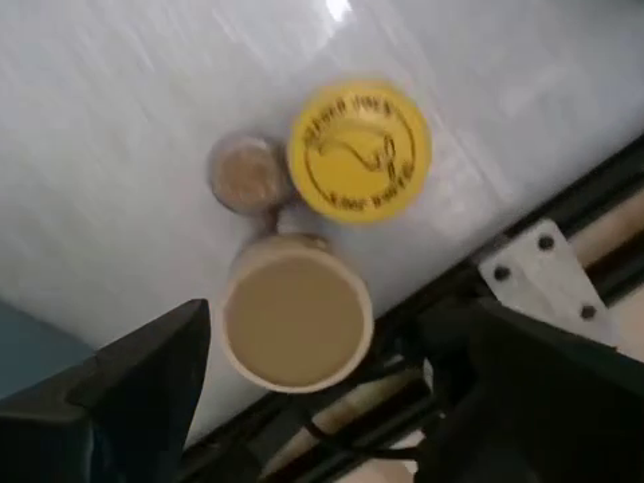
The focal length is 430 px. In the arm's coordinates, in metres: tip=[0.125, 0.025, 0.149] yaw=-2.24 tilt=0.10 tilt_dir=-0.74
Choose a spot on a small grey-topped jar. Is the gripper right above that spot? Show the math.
Small grey-topped jar: pixel (248, 172)
Where the gripper would land: (332, 257)
Error right in the image ≈ -0.035 m
Error up in the image ≈ 0.025 m
Image right, in the arm's axes = (cos(yaw), sin(yaw)) = (cos(-2.24), sin(-2.24)) = (-0.620, -0.784)
Image up, in the arm's axes = (-sin(yaw), cos(yaw)) = (0.784, -0.620)
Move = error right · image right + error up · image up = -0.035 · (-0.620, -0.784) + 0.025 · (0.784, -0.620) = (0.041, 0.012) m
Goal = tip + move = (0.125, 0.025) + (0.041, 0.012) = (0.166, 0.037) m
Length of the move = √(0.041² + 0.012²) = 0.043 m
Lined up (within 0.02 m)? 0.043 ≥ 0.02, so no
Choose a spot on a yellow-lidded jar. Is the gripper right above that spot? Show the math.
Yellow-lidded jar: pixel (358, 149)
Where the gripper would land: (332, 257)
Error right in the image ≈ 0.007 m
Error up in the image ≈ 0.039 m
Image right, in the arm's axes = (cos(yaw), sin(yaw)) = (cos(-2.24), sin(-2.24)) = (-0.620, -0.784)
Image up, in the arm's axes = (-sin(yaw), cos(yaw)) = (0.784, -0.620)
Move = error right · image right + error up · image up = 0.007 · (-0.620, -0.784) + 0.039 · (0.784, -0.620) = (0.026, -0.030) m
Goal = tip + move = (0.125, 0.025) + (0.026, -0.030) = (0.151, -0.005) m
Length of the move = √(0.026² + (-0.030)²) = 0.040 m
Lined up (within 0.02 m)? 0.040 ≥ 0.02, so no
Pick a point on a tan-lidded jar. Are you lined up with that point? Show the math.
Tan-lidded jar: pixel (295, 314)
Where the gripper would land: (332, 257)
Error right in the image ≈ -0.013 m
Error up in the image ≈ -0.023 m
Image right, in the arm's axes = (cos(yaw), sin(yaw)) = (cos(-2.24), sin(-2.24)) = (-0.620, -0.784)
Image up, in the arm's axes = (-sin(yaw), cos(yaw)) = (0.784, -0.620)
Move = error right · image right + error up · image up = -0.013 · (-0.620, -0.784) + (-0.023) · (0.784, -0.620) = (-0.010, 0.024) m
Goal = tip + move = (0.125, 0.025) + (-0.010, 0.024) = (0.115, 0.049) m
Length of the move = √((-0.010)² + 0.024²) = 0.026 m
Lined up (within 0.02 m)? 0.026 ≥ 0.02, so no
